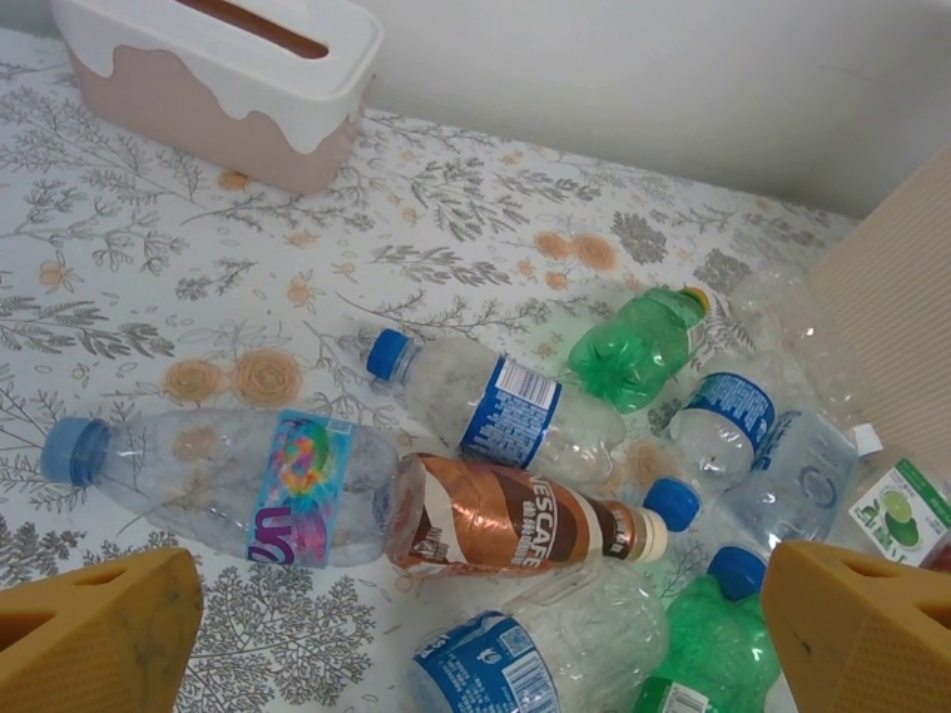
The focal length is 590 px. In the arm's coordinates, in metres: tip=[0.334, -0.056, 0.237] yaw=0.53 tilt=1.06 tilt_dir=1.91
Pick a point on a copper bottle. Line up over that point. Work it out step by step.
Copper bottle: at (514, 520)
Where the gripper would land: (330, 686)
Error right in the image ~ 0.075 m
Error up in the image ~ 0.069 m
Image right, in the arm's axes = (cos(yaw), sin(yaw)) = (cos(0.53), sin(0.53)) = (0.863, 0.506)
Image up, in the arm's axes = (-sin(yaw), cos(yaw)) = (-0.506, 0.863)
Move = error right * image right + error up * image up = 0.075 * (0.863, 0.506) + 0.069 * (-0.506, 0.863) = (0.030, 0.097) m
New position = tip + move = (0.334, -0.056) + (0.030, 0.097) = (0.364, 0.041) m
Length of the move = sqrt(0.030**2 + 0.097**2) = 0.102 m
Lined up already (within 0.02 m)? 0.102 >= 0.02, so no
